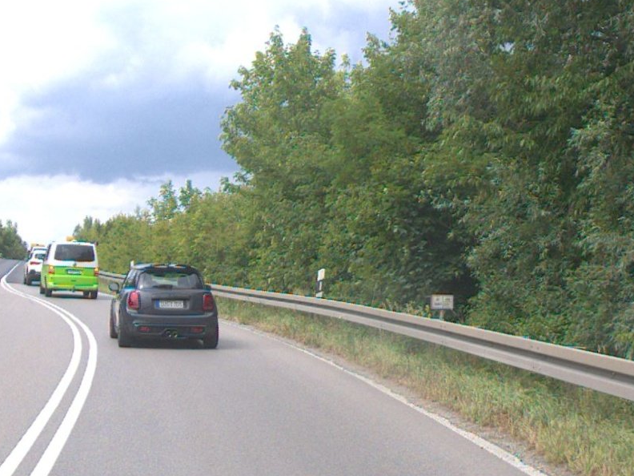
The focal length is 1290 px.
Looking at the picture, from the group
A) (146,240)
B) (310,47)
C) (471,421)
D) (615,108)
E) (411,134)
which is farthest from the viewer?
(146,240)

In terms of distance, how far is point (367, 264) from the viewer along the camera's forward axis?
27411 millimetres

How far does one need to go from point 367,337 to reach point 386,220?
5871mm

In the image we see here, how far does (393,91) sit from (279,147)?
6.63 m

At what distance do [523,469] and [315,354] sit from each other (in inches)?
445

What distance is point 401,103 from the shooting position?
30589 millimetres

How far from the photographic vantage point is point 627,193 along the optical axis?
19622mm

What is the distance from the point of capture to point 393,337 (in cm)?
2035

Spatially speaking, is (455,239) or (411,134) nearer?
(455,239)

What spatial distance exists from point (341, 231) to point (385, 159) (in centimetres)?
457

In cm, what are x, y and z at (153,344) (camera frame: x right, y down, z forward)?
(-287, 178, 2258)

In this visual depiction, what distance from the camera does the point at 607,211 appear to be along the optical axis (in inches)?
787

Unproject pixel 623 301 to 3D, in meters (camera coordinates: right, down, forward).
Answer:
(4.04, 0.80, 17.37)

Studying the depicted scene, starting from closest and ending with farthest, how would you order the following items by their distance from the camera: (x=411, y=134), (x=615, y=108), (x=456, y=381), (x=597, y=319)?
1. (x=456, y=381)
2. (x=597, y=319)
3. (x=615, y=108)
4. (x=411, y=134)

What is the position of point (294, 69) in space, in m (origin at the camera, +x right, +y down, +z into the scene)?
(-0.64, -4.58, 36.95)

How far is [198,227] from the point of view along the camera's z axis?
4881 centimetres

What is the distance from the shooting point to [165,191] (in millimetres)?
61404

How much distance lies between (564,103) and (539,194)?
1.54m

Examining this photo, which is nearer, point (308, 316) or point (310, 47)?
point (308, 316)

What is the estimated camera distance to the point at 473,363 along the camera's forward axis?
50.6 feet

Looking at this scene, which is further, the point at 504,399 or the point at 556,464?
the point at 504,399

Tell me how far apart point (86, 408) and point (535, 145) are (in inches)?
447

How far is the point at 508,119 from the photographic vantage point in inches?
888
